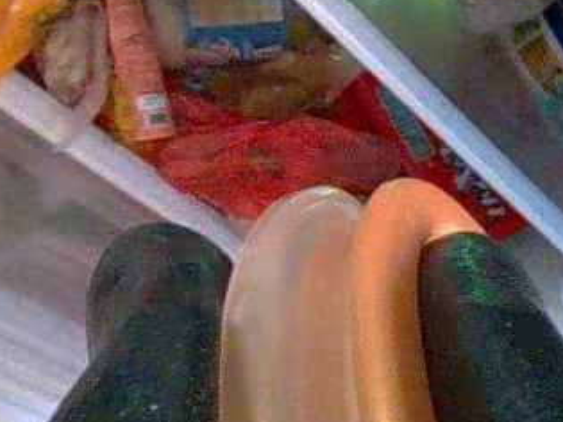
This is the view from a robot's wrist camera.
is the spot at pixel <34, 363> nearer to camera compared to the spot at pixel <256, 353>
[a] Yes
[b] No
[b]
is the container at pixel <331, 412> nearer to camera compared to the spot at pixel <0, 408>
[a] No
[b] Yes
[b]
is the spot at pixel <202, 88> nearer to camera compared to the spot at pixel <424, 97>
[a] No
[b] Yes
[a]
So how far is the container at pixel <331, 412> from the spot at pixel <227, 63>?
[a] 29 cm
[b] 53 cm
[b]
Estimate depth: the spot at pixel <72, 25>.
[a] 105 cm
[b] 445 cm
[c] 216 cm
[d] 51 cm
[d]
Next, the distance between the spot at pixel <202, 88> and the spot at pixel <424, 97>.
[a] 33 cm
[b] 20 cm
[b]
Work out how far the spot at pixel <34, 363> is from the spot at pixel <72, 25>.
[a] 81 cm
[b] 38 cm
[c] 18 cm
[b]
